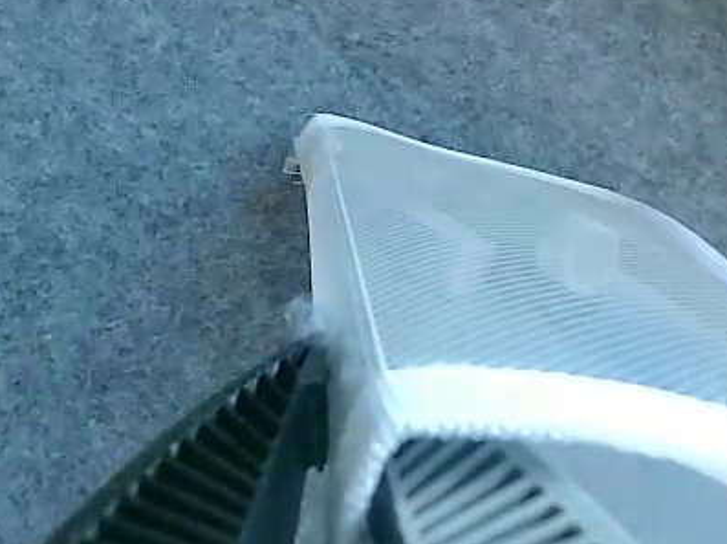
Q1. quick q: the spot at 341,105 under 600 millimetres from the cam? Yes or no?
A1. Yes

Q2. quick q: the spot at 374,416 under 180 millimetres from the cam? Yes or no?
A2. Yes

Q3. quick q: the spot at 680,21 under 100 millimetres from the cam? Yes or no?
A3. No

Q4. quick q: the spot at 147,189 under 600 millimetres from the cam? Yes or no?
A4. Yes

